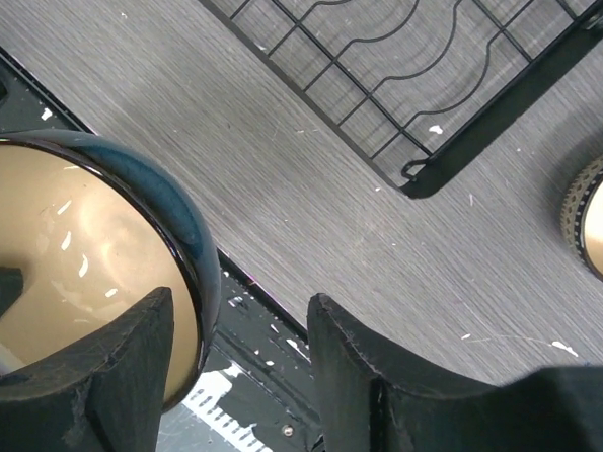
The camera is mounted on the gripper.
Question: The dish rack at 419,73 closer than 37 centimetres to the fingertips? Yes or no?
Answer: Yes.

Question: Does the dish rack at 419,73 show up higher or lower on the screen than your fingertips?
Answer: Higher.

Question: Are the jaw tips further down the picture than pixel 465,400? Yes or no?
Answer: No.

